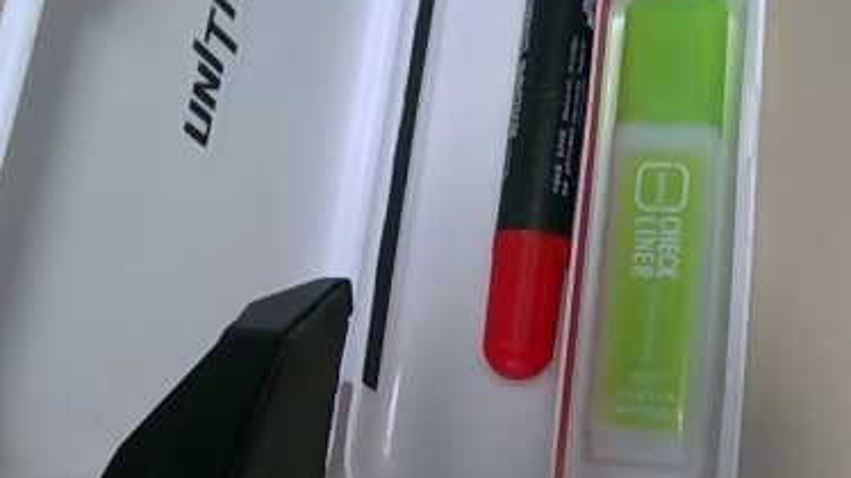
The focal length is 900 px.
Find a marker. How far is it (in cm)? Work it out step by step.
Pixel: (551, 85)
Edges: (511, 128), (583, 137)
Size in pixels = sqrt((583 - 511)**2 + (137 - 128)**2) = 73 px
Actual size ~ 1.7 cm
Depth = focal length * actual size / size in pixels = 900 * 1.7 / 73 = 21.0 cm
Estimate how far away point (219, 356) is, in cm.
9.6
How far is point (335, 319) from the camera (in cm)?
11.5
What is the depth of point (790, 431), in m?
0.199
